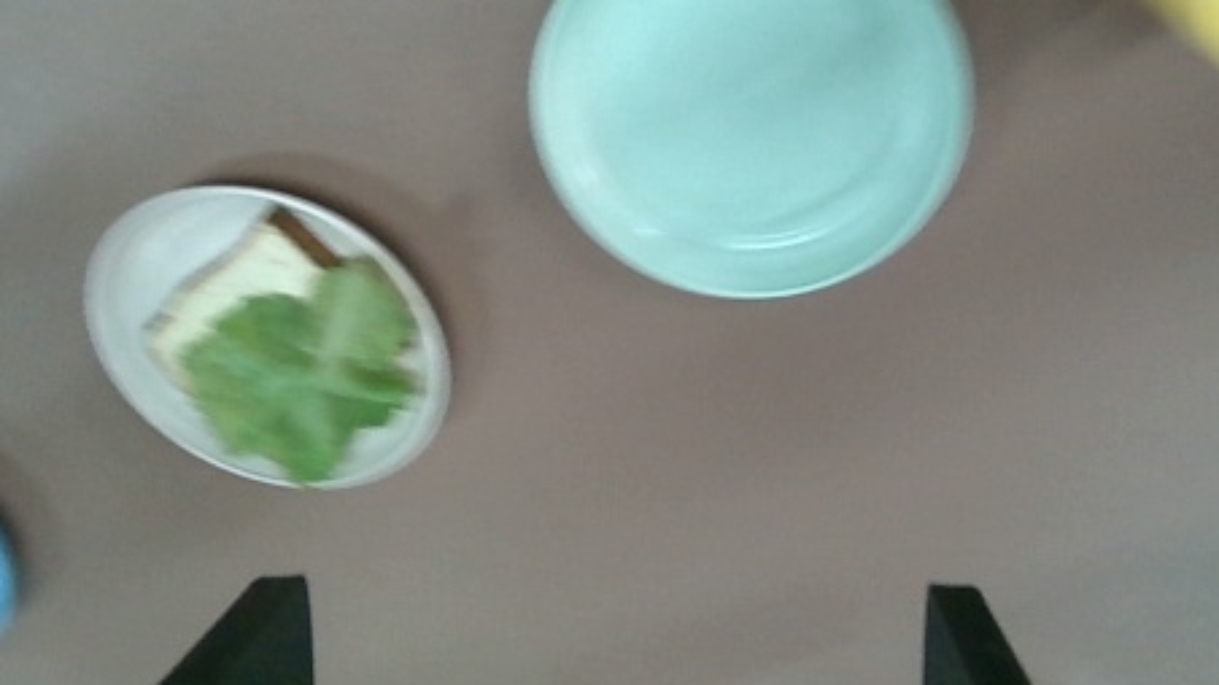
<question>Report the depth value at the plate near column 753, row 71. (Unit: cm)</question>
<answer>That's 49.5 cm.</answer>
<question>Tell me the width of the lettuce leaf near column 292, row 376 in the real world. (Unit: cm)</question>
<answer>I'd put it at 9.8 cm.</answer>
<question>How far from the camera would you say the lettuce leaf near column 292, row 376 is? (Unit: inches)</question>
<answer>Close to 23.3 in.</answer>
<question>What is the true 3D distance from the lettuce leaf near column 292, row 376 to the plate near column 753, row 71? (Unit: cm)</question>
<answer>I'd say 31.8 cm.</answer>
